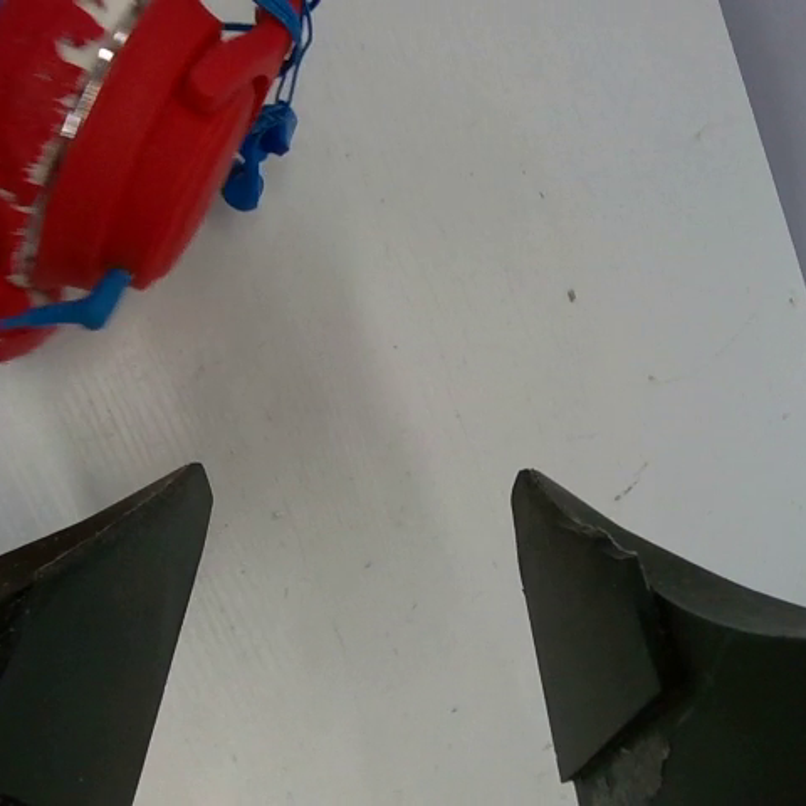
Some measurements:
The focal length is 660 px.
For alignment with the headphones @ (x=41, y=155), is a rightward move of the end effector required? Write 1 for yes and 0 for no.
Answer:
0
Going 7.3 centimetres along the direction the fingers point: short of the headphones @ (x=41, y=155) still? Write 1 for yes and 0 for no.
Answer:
0
